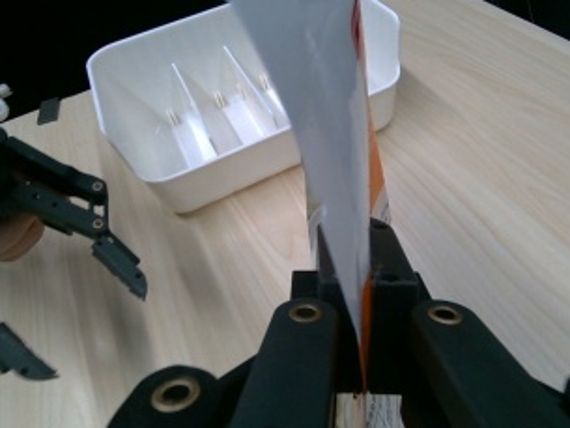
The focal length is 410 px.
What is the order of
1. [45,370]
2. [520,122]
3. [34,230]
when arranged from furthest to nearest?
[520,122]
[34,230]
[45,370]

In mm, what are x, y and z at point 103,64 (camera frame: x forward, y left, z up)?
(349, 151, 125)

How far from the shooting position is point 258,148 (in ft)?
1.014

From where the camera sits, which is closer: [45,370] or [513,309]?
[45,370]

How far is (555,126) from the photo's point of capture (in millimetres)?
329

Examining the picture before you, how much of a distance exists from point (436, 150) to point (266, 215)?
153mm

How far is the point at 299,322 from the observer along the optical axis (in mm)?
69

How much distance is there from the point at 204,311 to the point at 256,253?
0.056 meters

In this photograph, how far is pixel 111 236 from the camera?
9.05 inches

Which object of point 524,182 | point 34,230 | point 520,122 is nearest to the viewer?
point 34,230

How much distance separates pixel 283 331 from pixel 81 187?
0.206 meters

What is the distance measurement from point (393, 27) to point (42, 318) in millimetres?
344

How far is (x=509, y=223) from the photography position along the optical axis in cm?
28.0

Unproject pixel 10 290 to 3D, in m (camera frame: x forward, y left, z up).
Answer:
(0.329, 0.214, -0.060)

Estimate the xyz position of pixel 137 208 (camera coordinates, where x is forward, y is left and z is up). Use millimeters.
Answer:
(359, 127, 5)

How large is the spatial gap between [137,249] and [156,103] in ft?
0.490

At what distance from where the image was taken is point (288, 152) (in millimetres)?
327

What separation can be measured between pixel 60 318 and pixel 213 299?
0.377ft

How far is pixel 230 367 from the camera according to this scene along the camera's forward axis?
255mm

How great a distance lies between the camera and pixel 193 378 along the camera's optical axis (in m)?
0.059

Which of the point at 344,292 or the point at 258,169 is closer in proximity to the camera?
the point at 344,292

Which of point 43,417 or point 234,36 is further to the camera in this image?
point 234,36

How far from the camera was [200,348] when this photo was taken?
267 millimetres
